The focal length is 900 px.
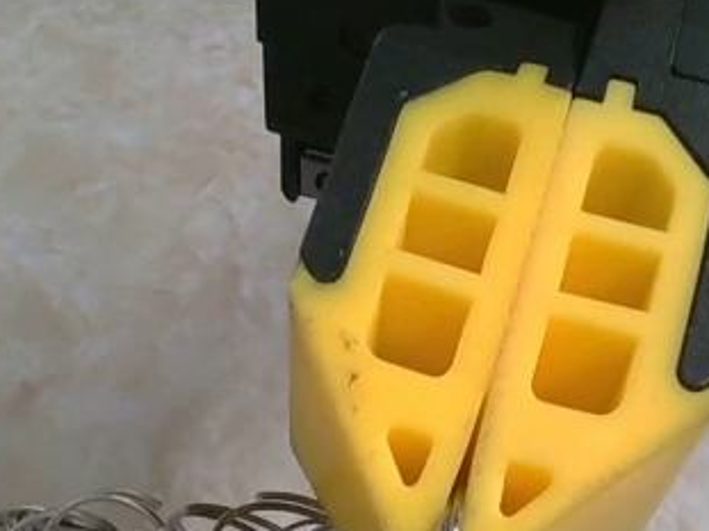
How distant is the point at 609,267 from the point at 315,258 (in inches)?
1.35

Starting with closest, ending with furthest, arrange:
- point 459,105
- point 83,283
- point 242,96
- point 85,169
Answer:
point 459,105 → point 83,283 → point 85,169 → point 242,96

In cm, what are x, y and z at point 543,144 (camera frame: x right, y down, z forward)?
(2.3, -1.4, 10.9)

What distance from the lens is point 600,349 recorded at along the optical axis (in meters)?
0.099

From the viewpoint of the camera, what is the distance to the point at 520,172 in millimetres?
107

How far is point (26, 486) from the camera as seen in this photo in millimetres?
378

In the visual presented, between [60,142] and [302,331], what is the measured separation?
1.593ft

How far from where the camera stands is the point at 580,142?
0.354 feet

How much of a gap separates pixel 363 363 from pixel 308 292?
1.0 cm

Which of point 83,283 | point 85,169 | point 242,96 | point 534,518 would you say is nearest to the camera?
point 534,518

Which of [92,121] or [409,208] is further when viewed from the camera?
[92,121]

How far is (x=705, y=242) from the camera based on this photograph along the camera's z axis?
103 mm

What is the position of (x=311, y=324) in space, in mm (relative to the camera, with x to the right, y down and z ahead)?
(-5, 7, 100)

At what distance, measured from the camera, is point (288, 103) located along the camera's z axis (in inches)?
6.08

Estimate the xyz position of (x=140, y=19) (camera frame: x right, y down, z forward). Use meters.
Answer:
(-0.147, -0.168, 0.655)

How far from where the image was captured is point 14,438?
396 millimetres

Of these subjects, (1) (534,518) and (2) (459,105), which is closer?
(1) (534,518)

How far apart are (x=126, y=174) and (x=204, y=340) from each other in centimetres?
13.8

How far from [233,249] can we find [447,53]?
0.381 meters

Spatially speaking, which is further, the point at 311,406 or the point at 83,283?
the point at 83,283

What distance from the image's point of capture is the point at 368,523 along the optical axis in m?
0.095

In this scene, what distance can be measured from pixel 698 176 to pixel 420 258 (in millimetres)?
35

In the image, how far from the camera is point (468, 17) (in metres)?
0.125
